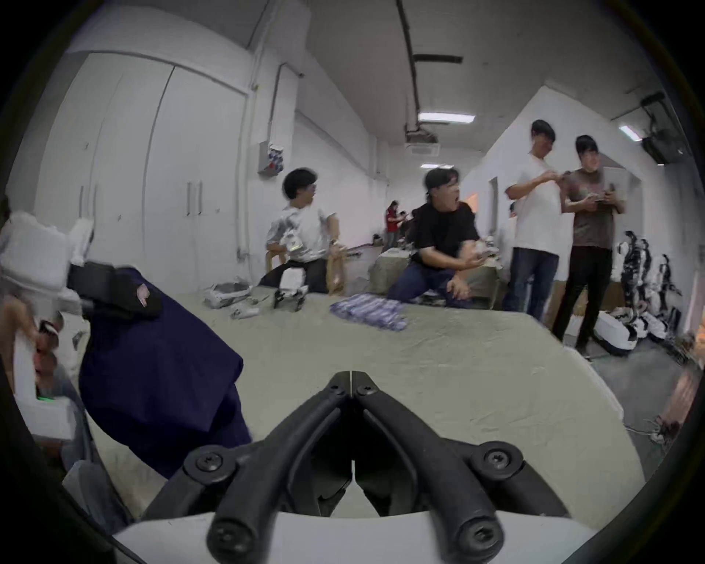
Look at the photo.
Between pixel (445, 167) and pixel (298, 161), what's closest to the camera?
pixel (445, 167)

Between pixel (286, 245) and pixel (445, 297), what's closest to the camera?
pixel (445, 297)

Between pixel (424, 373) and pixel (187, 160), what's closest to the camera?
pixel (424, 373)

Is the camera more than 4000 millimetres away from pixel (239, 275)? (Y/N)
N

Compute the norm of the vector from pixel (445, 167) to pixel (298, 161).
3753 millimetres

